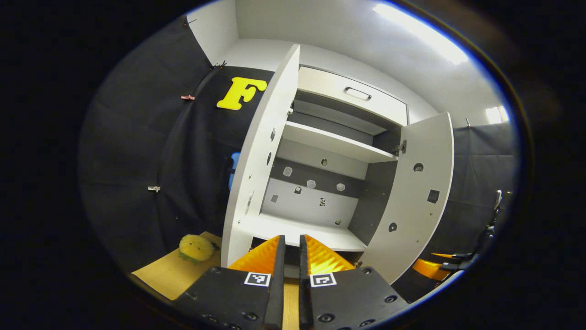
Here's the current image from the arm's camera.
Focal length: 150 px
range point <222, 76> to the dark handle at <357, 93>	95.2 cm
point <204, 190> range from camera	78.2 cm
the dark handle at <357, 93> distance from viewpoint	46.5 cm
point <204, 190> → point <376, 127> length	103.6 cm
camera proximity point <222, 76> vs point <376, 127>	point <376, 127>
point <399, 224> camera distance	34.9 cm
